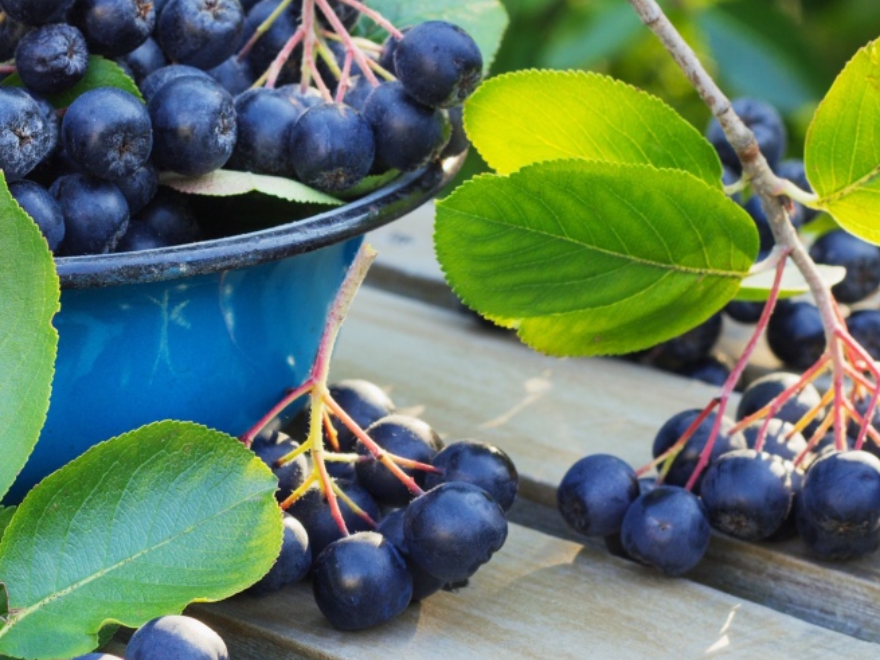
<question>Where along the depth axis is the yellow-green leaf seen at column 582, row 125, counting from the camera in cm? Roughly is fine. Digits only.</question>
<answer>29</answer>
<question>Tell me the distance between the pile of dark berries seen at column 801, row 469 and the yellow-green leaf seen at column 582, row 125. Measure in cm. Roughly is fine. Digits only.</question>
<answer>5</answer>
